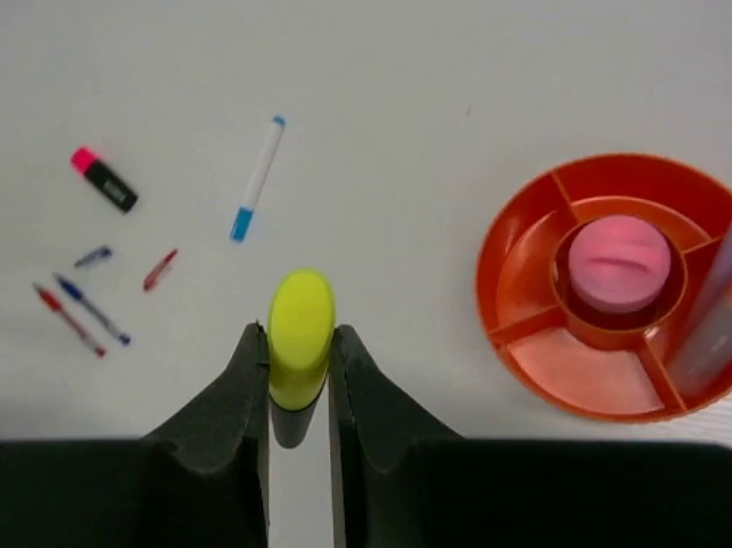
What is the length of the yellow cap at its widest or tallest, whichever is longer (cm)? Estimated 3.3 centimeters.
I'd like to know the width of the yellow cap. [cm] Close to 1.3 centimeters.
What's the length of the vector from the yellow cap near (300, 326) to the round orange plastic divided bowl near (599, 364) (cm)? Roughly 29.5 centimeters in a straight line.
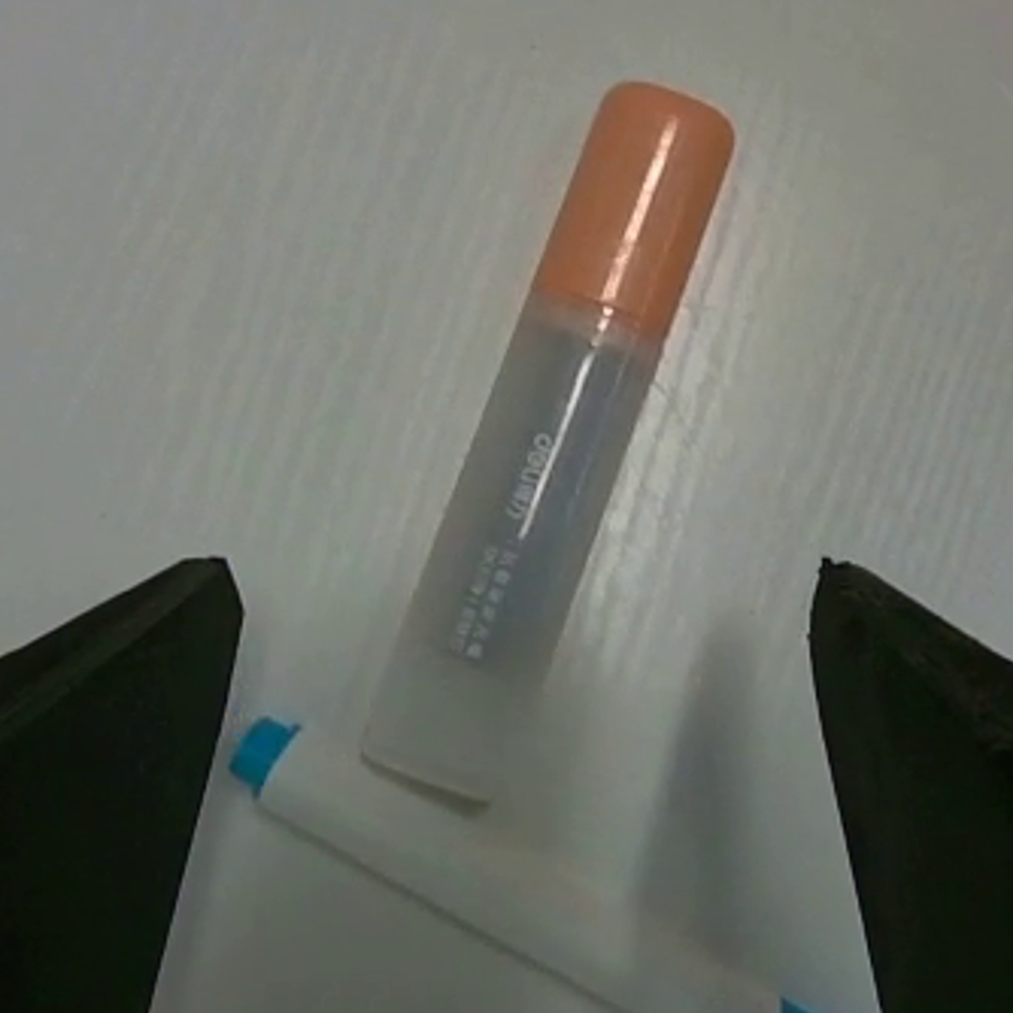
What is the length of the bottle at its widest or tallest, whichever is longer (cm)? Estimated 11.9 centimeters.
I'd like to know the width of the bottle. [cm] Close to 2.4 centimeters.
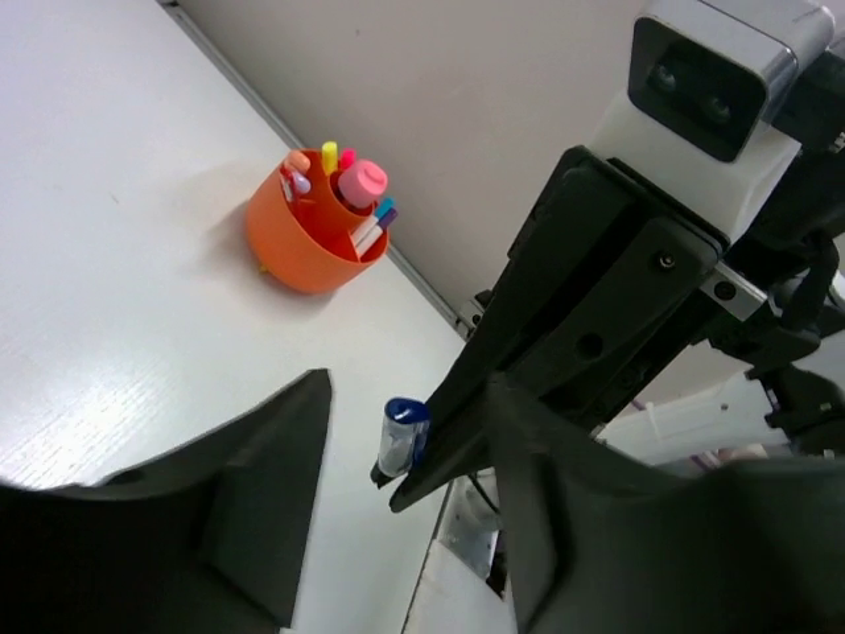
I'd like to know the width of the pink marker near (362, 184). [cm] Close to 5.1 centimeters.
